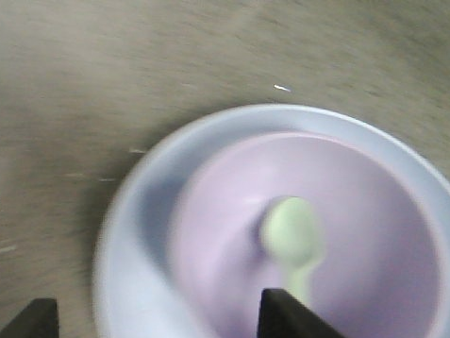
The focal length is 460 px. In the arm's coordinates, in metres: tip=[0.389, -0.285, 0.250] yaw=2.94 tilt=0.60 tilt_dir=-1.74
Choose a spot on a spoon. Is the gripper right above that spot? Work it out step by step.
Spoon: pixel (290, 231)
Where the gripper would land: (157, 316)
Error right in the image ≈ 0.081 m
Error up in the image ≈ 0.050 m
Image right, in the arm's axes = (cos(yaw), sin(yaw)) = (cos(2.94), sin(2.94)) = (-0.980, 0.200)
Image up, in the arm's axes = (-sin(yaw), cos(yaw)) = (-0.200, -0.980)
Move = error right × image right + error up × image up = 0.081 × (-0.980, 0.200) + 0.050 × (-0.200, -0.980) = (-0.089, -0.033) m
Goal = tip + move = (0.389, -0.285) + (-0.089, -0.033) = (0.300, -0.318) m
Length of the move = √((-0.089)² + (-0.033)²) = 0.095 m
Lined up (within 0.02 m)? 0.095 ≥ 0.02, so no
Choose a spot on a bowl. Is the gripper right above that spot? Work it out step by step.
Bowl: pixel (375, 287)
Where the gripper would land: (157, 316)
Error right in the image ≈ 0.126 m
Error up in the image ≈ 0.017 m
Image right, in the arm's axes = (cos(yaw), sin(yaw)) = (cos(2.94), sin(2.94)) = (-0.980, 0.200)
Image up, in the arm's axes = (-sin(yaw), cos(yaw)) = (-0.200, -0.980)
Move = error right × image right + error up × image up = 0.126 × (-0.980, 0.200) + 0.017 × (-0.200, -0.980) = (-0.127, 0.009) m
Goal = tip + move = (0.389, -0.285) + (-0.127, 0.009) = (0.262, -0.276) m
Length of the move = √((-0.127)² + 0.009²) = 0.127 m
Lined up (within 0.02 m)? 0.127 ≥ 0.02, so no
